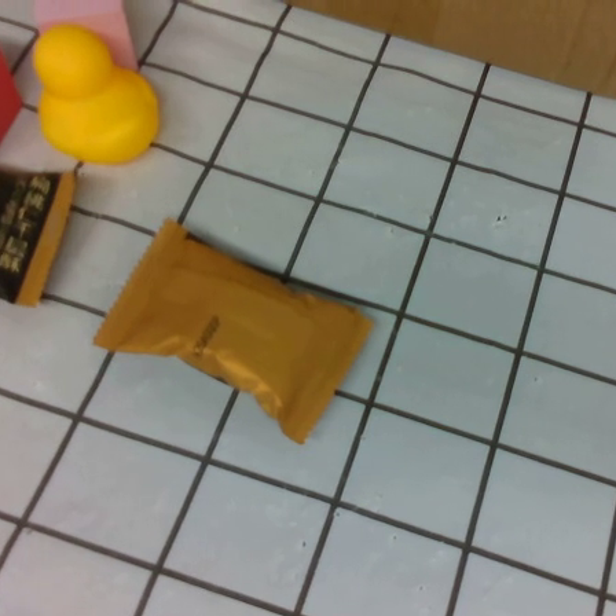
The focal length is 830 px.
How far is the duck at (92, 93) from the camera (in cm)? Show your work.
True size ≈ 4.3 cm
Edge pixels: (40, 99), (152, 88)
Size in pixels = √((152 - 40)² + (99 - 88)²) = 113 px
Depth = focal length · true size / size in pixels = 830 · 4.3 / 113 = 31.6 cm
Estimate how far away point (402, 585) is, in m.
0.284
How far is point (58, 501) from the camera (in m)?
0.286
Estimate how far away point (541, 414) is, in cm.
31.5
